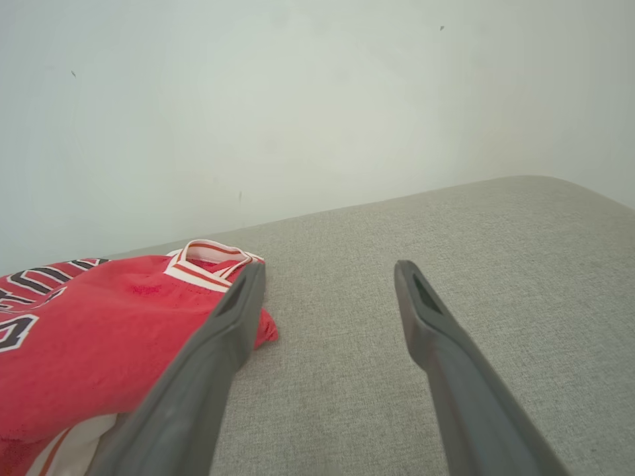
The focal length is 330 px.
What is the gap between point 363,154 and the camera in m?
0.578

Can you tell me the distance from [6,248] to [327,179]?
63.8cm

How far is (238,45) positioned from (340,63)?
15.7cm

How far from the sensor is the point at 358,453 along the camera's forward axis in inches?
6.32

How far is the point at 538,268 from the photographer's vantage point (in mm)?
251

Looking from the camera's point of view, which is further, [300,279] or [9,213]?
[9,213]

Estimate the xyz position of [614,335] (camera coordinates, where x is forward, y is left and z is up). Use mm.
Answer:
(184, -193, -63)

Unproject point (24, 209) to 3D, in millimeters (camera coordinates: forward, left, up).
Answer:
(617, 535, 52)

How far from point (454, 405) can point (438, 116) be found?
1.884 ft

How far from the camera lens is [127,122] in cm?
55.9

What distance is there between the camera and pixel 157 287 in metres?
0.230

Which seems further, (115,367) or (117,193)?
(117,193)

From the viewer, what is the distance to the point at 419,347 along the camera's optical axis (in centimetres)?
8.3

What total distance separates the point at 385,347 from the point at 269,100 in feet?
1.518

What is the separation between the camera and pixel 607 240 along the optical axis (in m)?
0.268

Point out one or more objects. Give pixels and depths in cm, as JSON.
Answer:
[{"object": "jersey", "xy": [69, 337], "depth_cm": 17.6}]

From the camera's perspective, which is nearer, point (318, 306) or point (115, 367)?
point (115, 367)

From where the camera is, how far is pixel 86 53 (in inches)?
20.46
